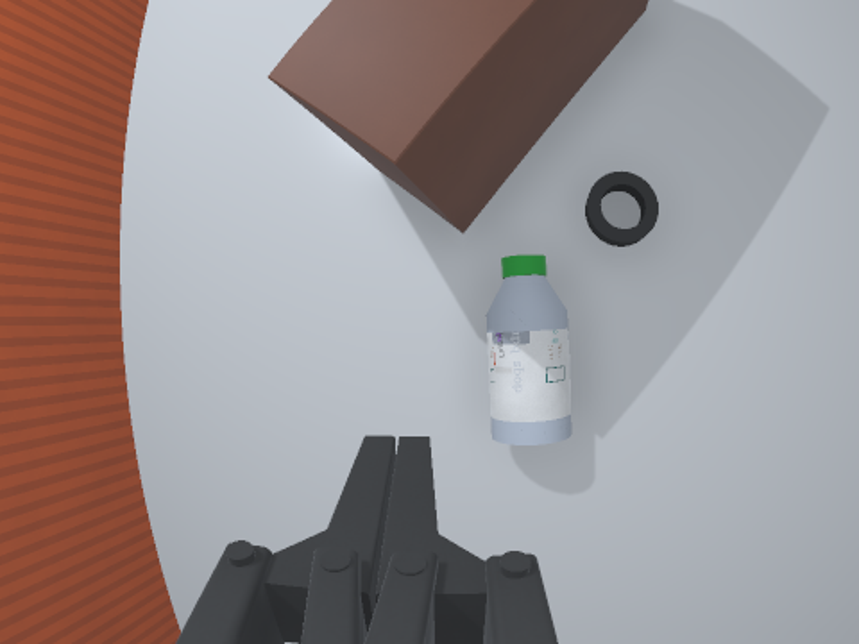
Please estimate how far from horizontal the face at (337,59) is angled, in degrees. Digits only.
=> 0
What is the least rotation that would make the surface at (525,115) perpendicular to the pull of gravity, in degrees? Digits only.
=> 90
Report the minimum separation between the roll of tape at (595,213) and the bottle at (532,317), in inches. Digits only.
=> 1.6
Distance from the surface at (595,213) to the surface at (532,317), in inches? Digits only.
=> 3.6
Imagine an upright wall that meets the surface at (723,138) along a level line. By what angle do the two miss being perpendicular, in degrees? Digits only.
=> 0
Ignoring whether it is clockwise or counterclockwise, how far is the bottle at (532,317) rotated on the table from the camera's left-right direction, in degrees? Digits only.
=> 87
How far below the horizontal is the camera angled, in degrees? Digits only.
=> 76
